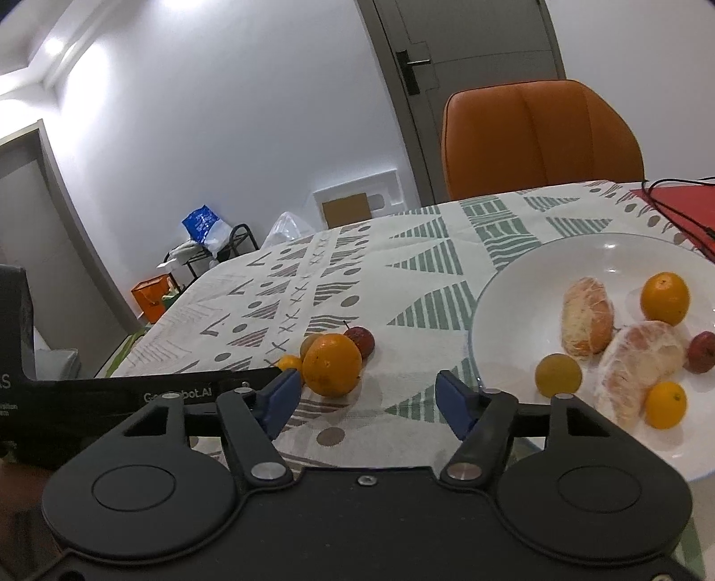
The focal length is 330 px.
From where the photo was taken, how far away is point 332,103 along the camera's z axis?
1.445 meters

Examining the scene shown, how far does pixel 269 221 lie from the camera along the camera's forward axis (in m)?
1.851

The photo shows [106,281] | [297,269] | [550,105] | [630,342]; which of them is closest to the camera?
[630,342]

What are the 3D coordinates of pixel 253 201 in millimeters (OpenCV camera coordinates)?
(-658, -538, 1796)

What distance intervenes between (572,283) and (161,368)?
0.412m

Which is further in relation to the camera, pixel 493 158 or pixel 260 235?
pixel 260 235

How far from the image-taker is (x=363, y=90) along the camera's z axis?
4.561 ft

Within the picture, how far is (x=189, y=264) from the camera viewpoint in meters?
1.950

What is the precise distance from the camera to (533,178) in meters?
0.626

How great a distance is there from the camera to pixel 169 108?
4.915 feet

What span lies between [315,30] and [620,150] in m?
1.446

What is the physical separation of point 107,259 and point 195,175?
4.130ft

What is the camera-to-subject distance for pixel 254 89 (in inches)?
56.23

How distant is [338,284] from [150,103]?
6.870 ft

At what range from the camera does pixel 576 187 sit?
391 mm

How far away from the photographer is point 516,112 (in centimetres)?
59.3

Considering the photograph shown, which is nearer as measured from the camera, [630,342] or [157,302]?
[630,342]

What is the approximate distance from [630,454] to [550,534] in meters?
0.032

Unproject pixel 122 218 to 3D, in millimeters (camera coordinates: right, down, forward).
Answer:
(-1840, -575, 1954)

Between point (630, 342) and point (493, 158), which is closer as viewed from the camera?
point (630, 342)

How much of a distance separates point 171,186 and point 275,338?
2031mm

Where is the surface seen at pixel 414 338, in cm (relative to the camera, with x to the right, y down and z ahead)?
(3.5, 3.3, 24.6)

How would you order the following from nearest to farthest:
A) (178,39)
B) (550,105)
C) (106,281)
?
(550,105) → (178,39) → (106,281)
